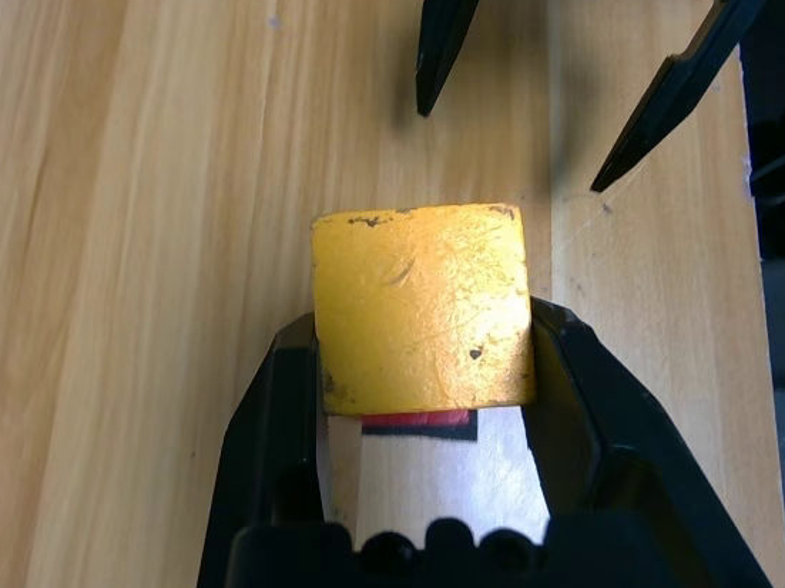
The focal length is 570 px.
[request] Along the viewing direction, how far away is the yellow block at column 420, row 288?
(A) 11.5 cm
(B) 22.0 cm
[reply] (A)
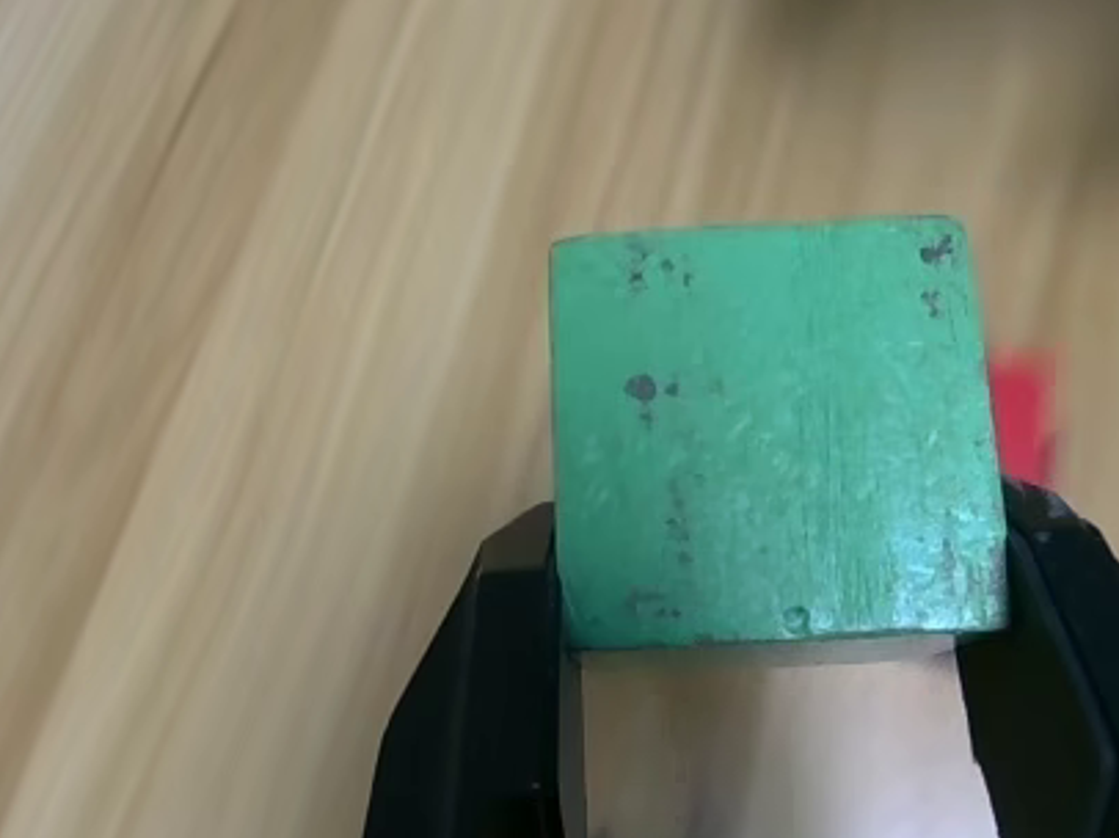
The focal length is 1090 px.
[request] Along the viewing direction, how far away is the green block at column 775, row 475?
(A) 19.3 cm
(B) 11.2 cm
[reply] (B)
